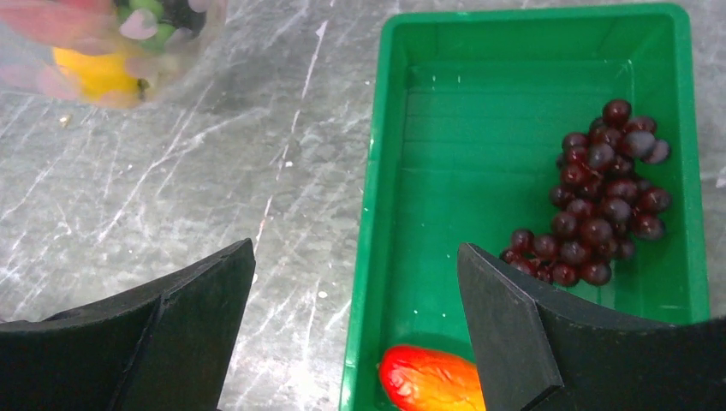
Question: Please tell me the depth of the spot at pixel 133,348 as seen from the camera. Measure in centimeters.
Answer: 7.4 centimeters

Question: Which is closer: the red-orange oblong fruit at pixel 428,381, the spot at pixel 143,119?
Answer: The red-orange oblong fruit at pixel 428,381

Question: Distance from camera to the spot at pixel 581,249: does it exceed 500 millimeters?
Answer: No

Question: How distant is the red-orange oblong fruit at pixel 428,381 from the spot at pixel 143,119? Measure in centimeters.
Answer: 43.7 centimeters

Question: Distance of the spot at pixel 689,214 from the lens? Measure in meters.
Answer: 0.258 meters

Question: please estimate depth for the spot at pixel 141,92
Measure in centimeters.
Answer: 31.6 centimeters

